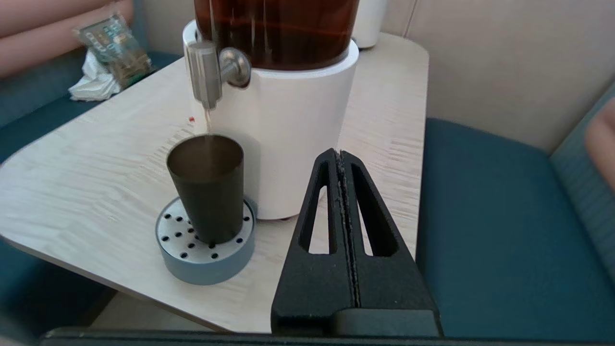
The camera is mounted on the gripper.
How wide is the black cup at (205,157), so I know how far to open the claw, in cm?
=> Approx. 6.5 centimetres.
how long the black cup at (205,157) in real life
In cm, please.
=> Approx. 12.5 centimetres.
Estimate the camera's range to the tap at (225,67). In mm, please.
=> Approx. 294 millimetres.
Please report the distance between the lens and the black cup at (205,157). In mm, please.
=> Approx. 337 millimetres.
